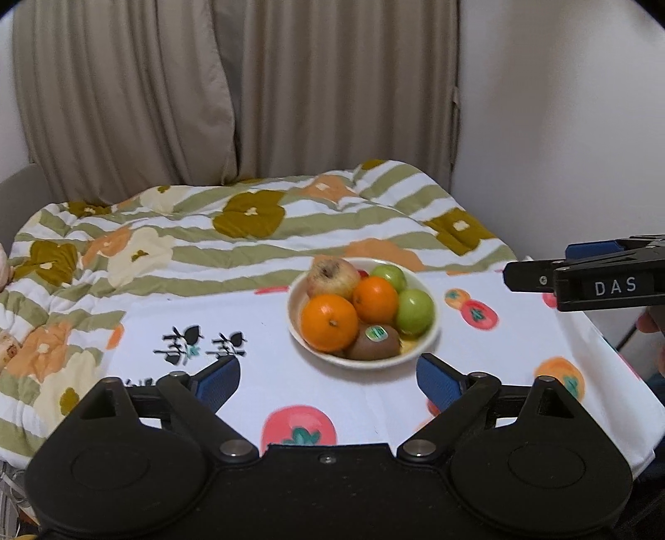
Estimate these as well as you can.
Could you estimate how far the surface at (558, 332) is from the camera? 14.8 inches
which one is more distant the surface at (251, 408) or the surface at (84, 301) the surface at (84, 301)
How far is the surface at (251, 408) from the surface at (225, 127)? 43.4 inches
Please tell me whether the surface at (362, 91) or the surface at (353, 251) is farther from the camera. the surface at (362, 91)
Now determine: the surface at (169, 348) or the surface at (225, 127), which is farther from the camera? the surface at (225, 127)
